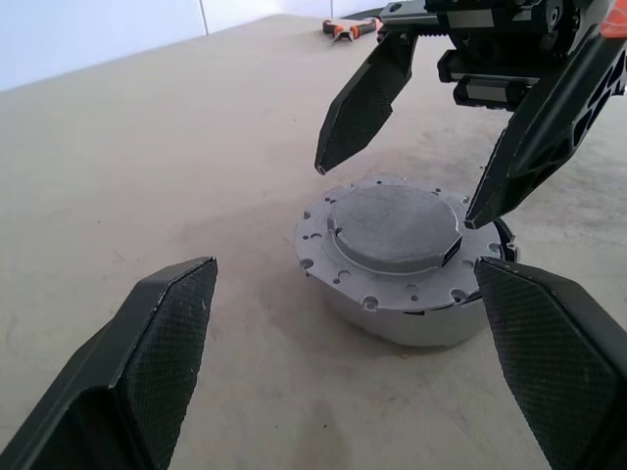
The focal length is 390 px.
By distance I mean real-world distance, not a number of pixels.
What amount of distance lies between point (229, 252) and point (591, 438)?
188 mm

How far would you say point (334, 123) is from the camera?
0.579 feet

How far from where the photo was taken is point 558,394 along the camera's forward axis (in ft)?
0.221

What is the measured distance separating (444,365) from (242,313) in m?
0.094

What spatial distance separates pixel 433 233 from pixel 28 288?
21.2cm

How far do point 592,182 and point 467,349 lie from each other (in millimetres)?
161

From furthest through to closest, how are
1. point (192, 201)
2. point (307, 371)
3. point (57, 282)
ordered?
point (192, 201) > point (57, 282) > point (307, 371)

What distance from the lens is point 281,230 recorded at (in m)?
0.233

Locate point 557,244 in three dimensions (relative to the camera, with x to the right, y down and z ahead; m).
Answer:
(0.127, 0.002, 0.201)

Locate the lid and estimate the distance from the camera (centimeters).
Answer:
[392,230], 16.3 centimeters

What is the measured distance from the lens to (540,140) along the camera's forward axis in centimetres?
11.6

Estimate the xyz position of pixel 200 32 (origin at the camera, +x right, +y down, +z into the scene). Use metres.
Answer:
(-0.211, -0.380, 0.697)

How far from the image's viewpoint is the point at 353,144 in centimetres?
18.6

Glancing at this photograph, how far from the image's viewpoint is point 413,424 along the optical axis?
0.141m

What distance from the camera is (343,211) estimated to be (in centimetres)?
17.6

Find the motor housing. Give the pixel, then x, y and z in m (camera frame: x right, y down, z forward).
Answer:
(392, 295), at (0.029, 0.021, 0.144)

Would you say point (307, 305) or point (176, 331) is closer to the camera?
point (176, 331)

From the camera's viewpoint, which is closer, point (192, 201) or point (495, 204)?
point (495, 204)

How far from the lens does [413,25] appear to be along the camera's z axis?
16.9 cm
